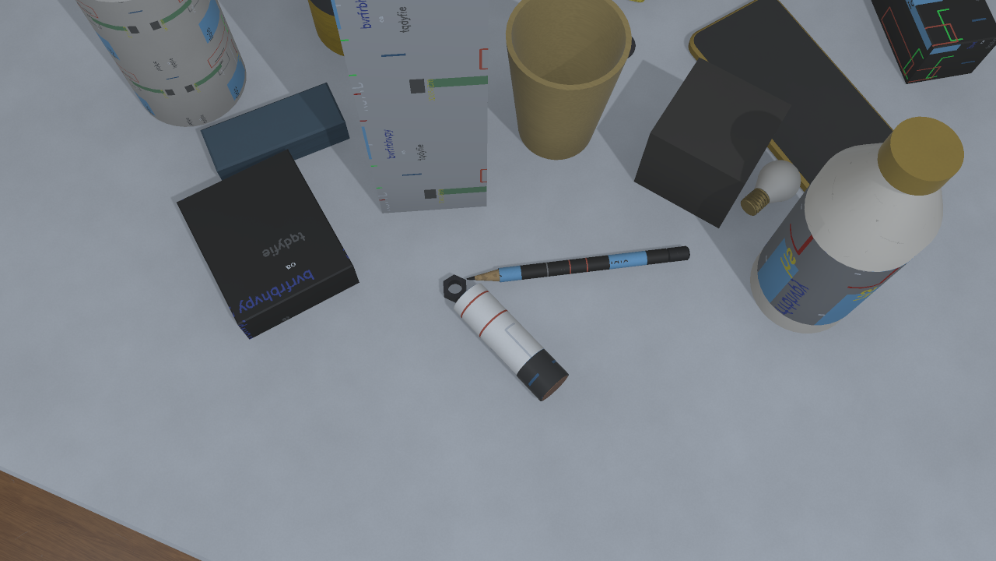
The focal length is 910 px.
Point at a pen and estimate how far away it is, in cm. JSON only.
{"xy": [585, 265], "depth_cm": 51.2}
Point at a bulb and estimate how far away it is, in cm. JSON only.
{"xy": [773, 186], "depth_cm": 51.8}
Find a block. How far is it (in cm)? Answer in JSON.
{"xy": [277, 131], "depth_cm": 52.4}
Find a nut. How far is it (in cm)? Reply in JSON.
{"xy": [454, 281], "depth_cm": 51.1}
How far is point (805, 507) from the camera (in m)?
0.474
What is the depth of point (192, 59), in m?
0.490
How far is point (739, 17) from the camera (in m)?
0.574
